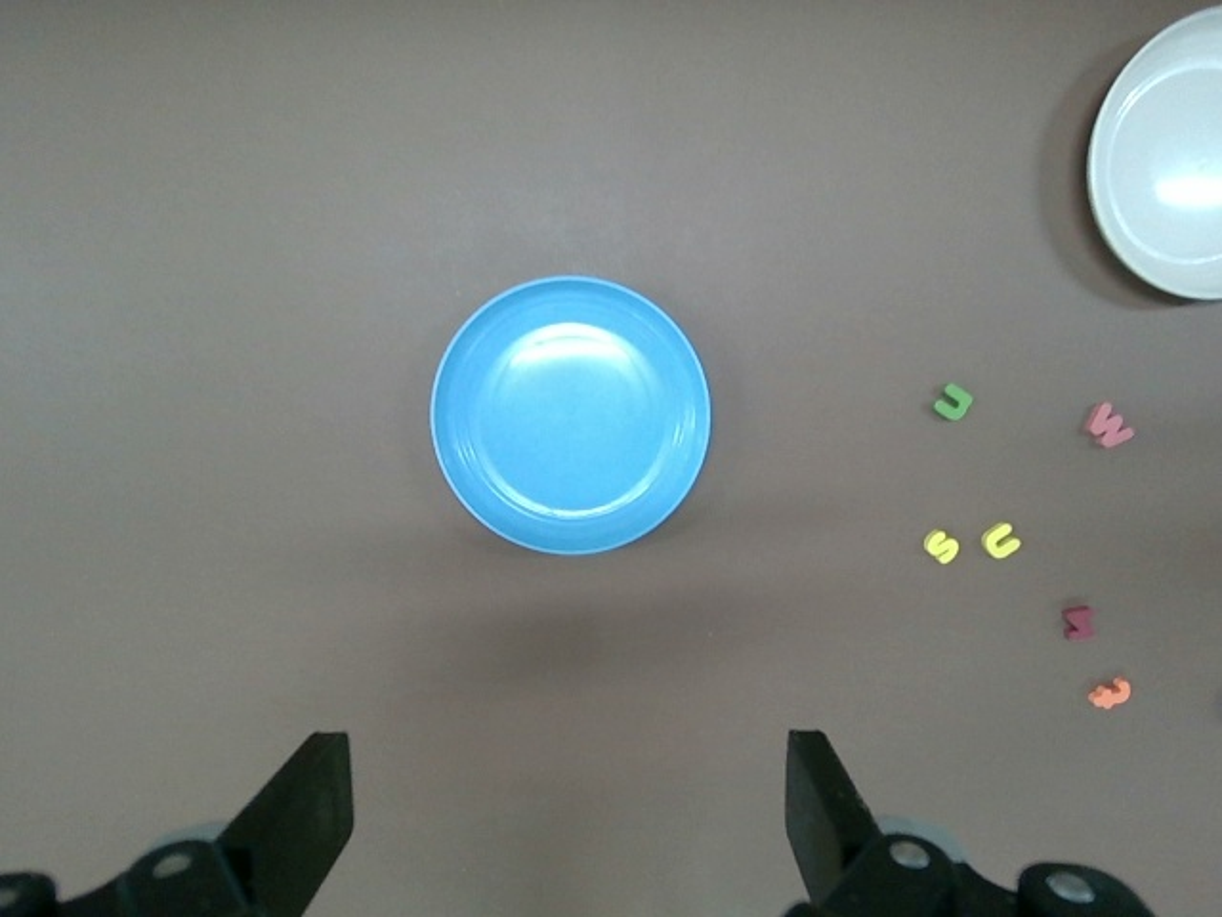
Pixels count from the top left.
<question>The blue plate at pixel [569, 415] — how wide is it in reality?</question>
<answer>Best guess: 20.0 centimetres.</answer>
<question>Where along the depth axis is the blue plate at pixel [569, 415], counting from the camera?</question>
<answer>It's roughly 54.1 centimetres from the lens.</answer>
<question>How far is the beige-white plate at pixel [1165, 165] from me, looking through this camera?</question>
<answer>I'd estimate 53.8 centimetres.</answer>
